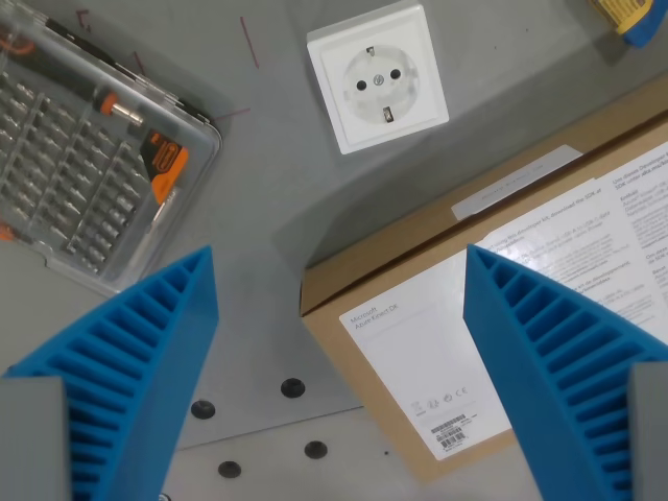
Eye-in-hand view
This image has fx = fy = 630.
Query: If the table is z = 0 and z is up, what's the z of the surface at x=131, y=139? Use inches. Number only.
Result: 0.7
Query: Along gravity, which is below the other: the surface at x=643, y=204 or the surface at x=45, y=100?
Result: surface at x=45, y=100
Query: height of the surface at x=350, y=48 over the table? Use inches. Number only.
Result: 1.9
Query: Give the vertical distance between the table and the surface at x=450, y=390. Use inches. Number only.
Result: 2.5
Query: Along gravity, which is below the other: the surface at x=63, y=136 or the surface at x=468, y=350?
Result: surface at x=63, y=136
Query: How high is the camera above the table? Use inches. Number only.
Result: 15.1
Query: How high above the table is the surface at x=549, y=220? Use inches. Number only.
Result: 2.5
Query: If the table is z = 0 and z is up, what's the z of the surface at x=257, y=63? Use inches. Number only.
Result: 0.0
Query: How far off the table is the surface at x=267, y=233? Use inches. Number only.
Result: 0.0
